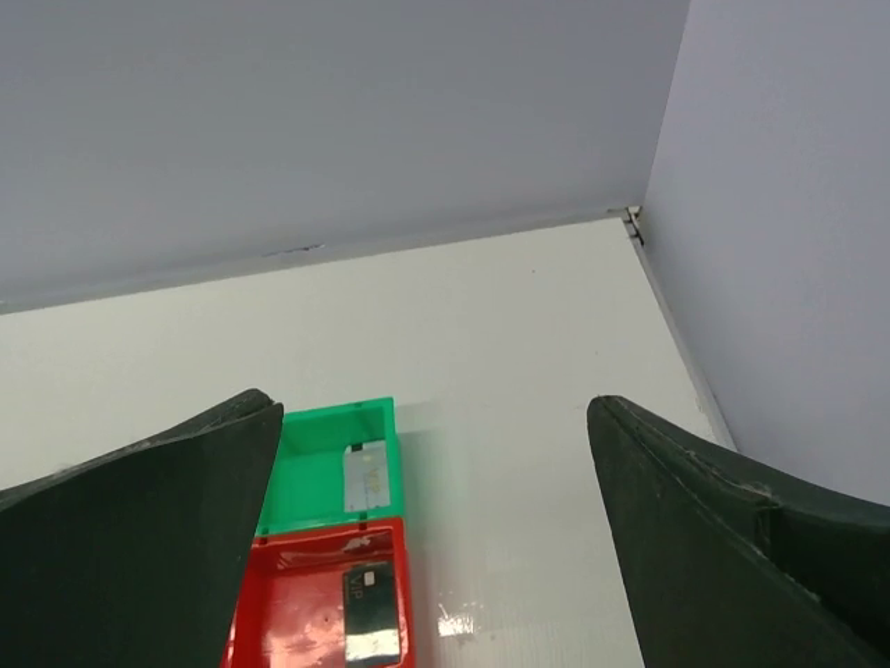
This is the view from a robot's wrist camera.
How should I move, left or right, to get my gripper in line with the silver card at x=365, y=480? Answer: Left, as far as I can tell.
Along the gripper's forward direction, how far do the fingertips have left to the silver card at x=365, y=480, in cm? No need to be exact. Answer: 16 centimeters or so.
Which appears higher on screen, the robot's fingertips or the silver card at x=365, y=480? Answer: The robot's fingertips are higher in the picture.
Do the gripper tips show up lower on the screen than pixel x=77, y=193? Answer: Yes.
